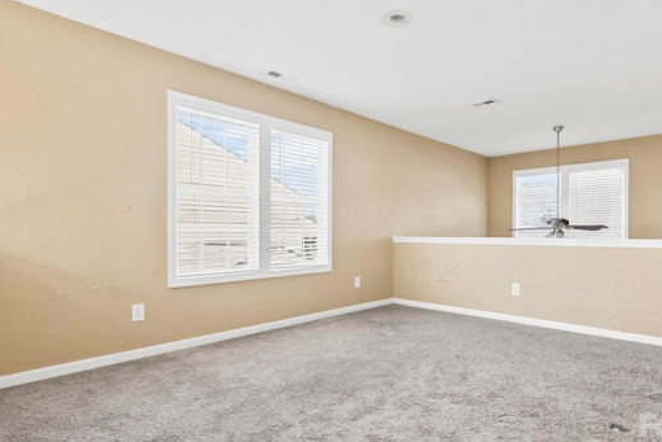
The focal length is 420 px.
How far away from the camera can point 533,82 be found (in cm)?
384

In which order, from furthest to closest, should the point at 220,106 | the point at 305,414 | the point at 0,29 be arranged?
the point at 220,106, the point at 0,29, the point at 305,414

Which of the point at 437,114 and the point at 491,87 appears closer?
the point at 491,87

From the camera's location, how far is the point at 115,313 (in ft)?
10.6

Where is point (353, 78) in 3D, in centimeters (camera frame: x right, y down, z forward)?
(22, -136, 394)

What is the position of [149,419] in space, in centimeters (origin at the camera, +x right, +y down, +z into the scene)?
(-94, 103, 227)

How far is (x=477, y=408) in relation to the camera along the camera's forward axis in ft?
7.47

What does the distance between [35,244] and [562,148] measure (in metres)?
6.99

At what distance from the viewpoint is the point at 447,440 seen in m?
1.95

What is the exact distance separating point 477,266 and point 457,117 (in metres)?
1.87

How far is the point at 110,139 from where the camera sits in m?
3.19

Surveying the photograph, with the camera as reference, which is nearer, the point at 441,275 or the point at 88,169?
the point at 88,169

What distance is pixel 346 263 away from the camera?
16.2ft

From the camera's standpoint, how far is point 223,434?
2.08 m

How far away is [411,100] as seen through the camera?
453 cm

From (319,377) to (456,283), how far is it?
2588 millimetres

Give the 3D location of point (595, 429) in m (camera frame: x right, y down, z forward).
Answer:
(1.30, 1.02, 1.99)

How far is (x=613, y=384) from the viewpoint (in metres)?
2.57

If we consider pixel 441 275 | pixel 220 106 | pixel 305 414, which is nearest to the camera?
pixel 305 414

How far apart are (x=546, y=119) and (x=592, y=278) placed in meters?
2.21

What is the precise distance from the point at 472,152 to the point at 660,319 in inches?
168

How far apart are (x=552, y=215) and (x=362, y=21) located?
5468 mm

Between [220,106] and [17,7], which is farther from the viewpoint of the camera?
[220,106]
